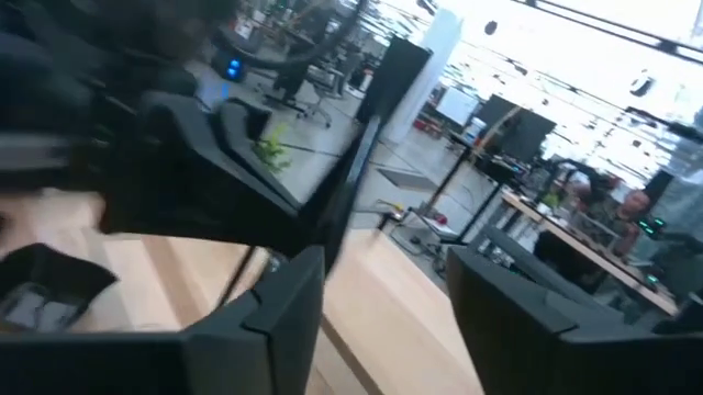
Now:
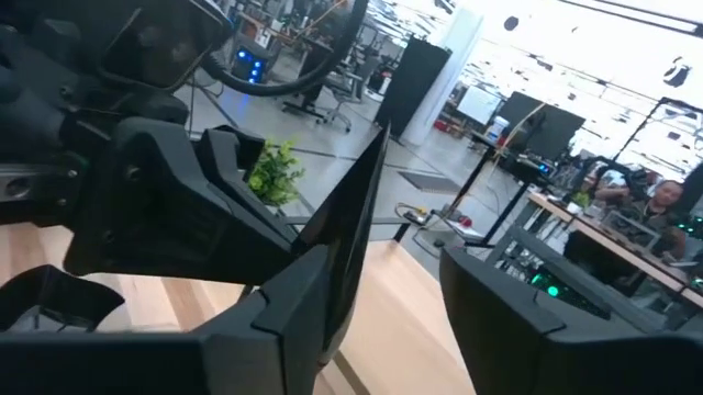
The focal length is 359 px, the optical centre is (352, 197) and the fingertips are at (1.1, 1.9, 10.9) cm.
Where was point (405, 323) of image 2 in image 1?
[392, 305]
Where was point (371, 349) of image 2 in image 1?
[365, 327]
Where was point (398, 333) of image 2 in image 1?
[385, 313]
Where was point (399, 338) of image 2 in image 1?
[386, 318]
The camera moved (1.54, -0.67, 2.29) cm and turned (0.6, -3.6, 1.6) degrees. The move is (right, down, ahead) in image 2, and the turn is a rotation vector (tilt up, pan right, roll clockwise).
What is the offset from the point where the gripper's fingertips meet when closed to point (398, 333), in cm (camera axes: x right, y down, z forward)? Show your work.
Match in image 1: (385, 313)
Lens distortion: small
Corrected for the turn = (385, 313) rotated by (-0.6, 3.6, -1.6) degrees = (411, 317)
Parallax in y = 317 - 333 = -16 px
Pixels from centre = 317 - 197 = 120 px
Depth = (focal length × move down - pixels from centre × move ahead) / parallax = (359 × (-0.67) - 120 × 2.29) / (-16) = (-240.53 - 274.8) / (-16) = -515.33 / (-16) = 32.2 cm
Right of the camera = (x - centre x) × depth / focal length = (398 - 352) × 32.2 / 359 = 4.1 cm
Down from the camera = (y - centre y) × depth / focal length = (333 - 197) × 32.2 / 359 = 12.2 cm
From the fingertips = (right, down, depth) - fingertips = (4.1, 12.2, 32.2) - (1.1, 1.9, 10.9) = (3.0, 10.3, 21.3) cm
Between the fingers? no
